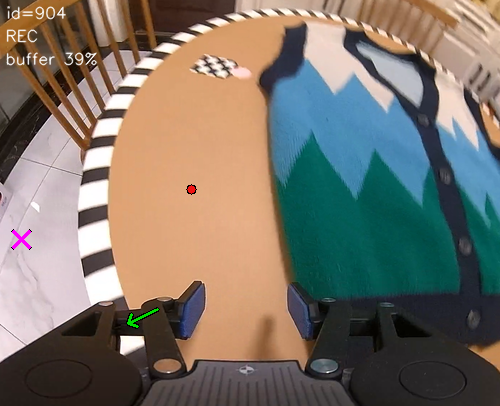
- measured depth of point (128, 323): 8.7 cm
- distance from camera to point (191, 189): 24.9 cm
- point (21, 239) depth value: 92.3 cm
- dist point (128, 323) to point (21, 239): 133.4 cm
